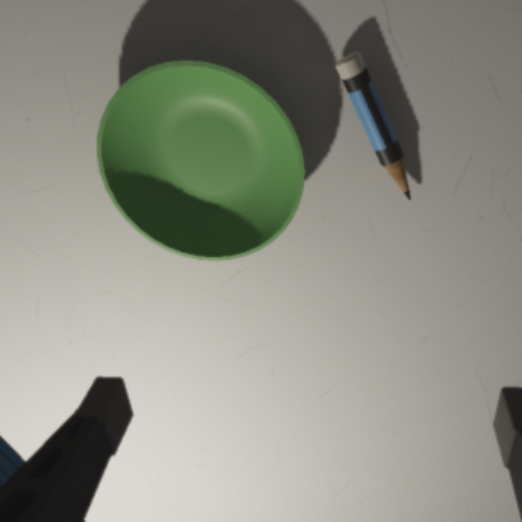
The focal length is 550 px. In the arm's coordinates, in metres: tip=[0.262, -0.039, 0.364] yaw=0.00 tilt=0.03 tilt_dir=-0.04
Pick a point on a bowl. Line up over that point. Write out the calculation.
Bowl: pixel (200, 161)
Where the gripper would land: (325, 115)
Gap right in the picture ≈ -0.088 m
Gap up in the picture ≈ -0.030 m
Picture right, in the arm's axes = (cos(yaw), sin(yaw)) = (cos(0.00), sin(0.00)) = (1.000, 0.000)
Picture up, in the arm's axes = (-sin(yaw), cos(yaw)) = (0.000, 1.000)
Move = gap right × picture right + gap up × picture up = -0.088 × (1.000, 0.000) + (-0.030) × (0.000, 1.000) = (-0.088, -0.030) m
Goal = tip + move = (0.262, -0.039) + (-0.088, -0.030) = (0.174, -0.069) m
Distance to move = √((-0.088)² + (-0.030)²) = 0.093 m
Lined up already (within 0.02 m)? 0.093 ≥ 0.02, so no
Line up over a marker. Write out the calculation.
Marker: pixel (372, 117)
Where the gripper would land: (325, 115)
Gap right in the picture ≈ 0.031 m
Gap up in the picture ≈ 0.004 m
Picture right, in the arm's axes = (cos(yaw), sin(yaw)) = (cos(0.00), sin(0.00)) = (1.000, 0.000)
Picture up, in the arm's axes = (-sin(yaw), cos(yaw)) = (0.000, 1.000)
Move = gap right × picture right + gap up × picture up = 0.031 × (1.000, 0.000) + 0.004 × (0.000, 1.000) = (0.031, 0.004) m
Goal = tip + move = (0.262, -0.039) + (0.031, 0.004) = (0.293, -0.035) m
Distance to move = √(0.031² + 0.004²) = 0.031 m
Lined up already (within 0.02 m)? 0.031 ≥ 0.02, so no
